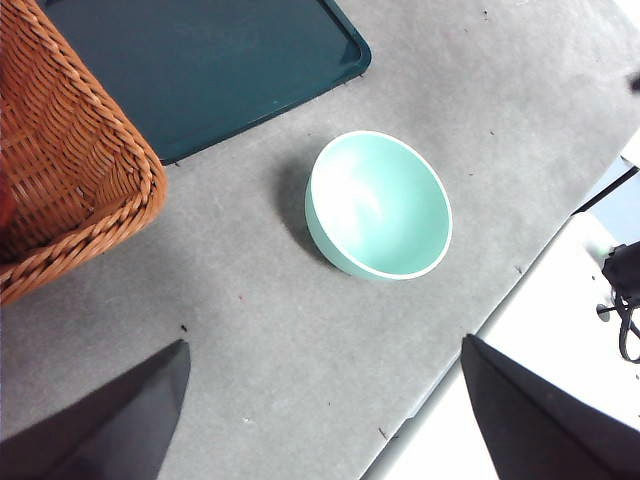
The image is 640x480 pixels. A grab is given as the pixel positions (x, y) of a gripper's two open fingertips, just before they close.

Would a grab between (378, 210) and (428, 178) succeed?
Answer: Yes

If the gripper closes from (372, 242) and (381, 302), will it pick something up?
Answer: Yes

